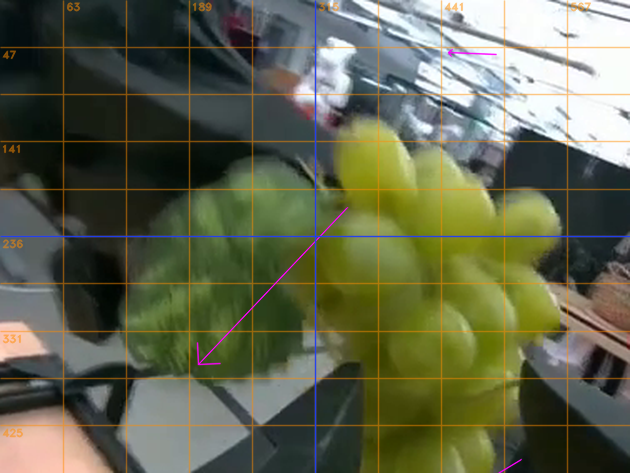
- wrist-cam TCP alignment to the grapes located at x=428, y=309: left by 0.3 cm, up by 1.4 cm
